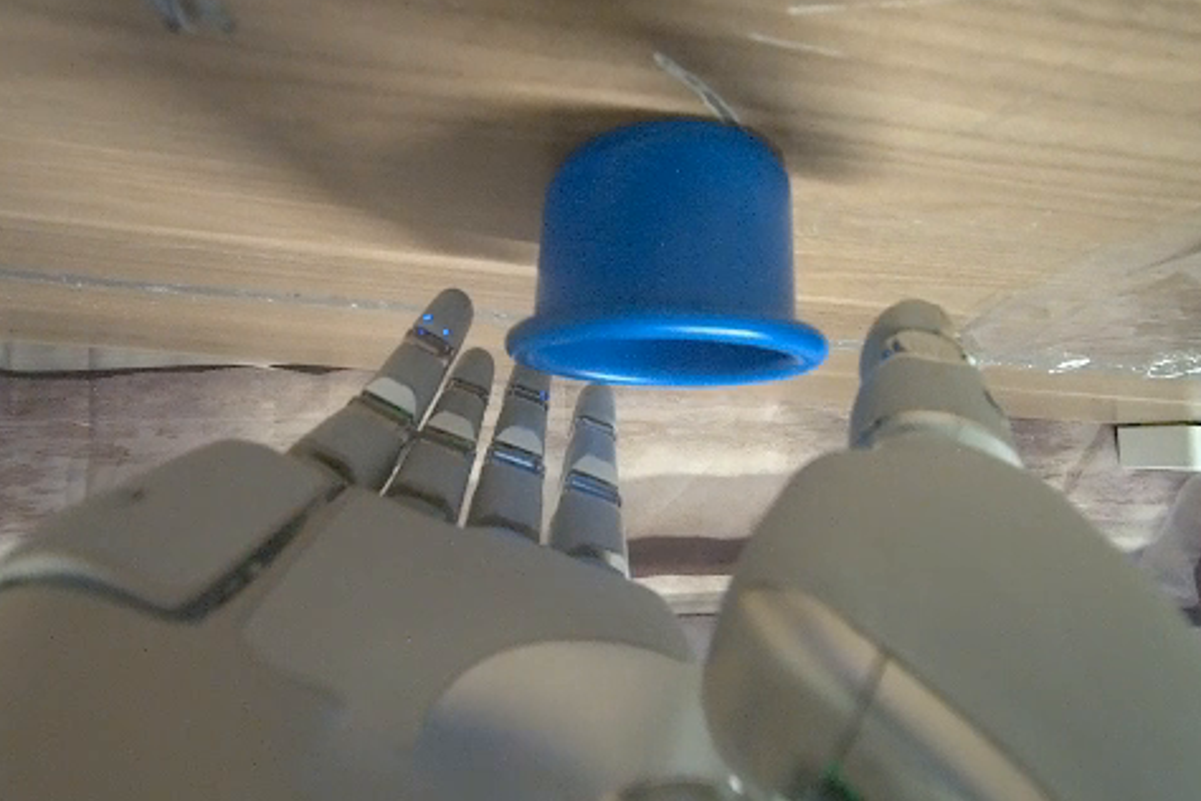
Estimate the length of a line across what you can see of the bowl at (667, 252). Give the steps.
Actual size ≈ 6.9 cm
Opposite edges: (667, 120), (667, 386)
Size in pixels = 386 - 120 = 266 px
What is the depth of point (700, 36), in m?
0.101
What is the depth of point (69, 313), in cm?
37.2
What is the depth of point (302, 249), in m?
0.222
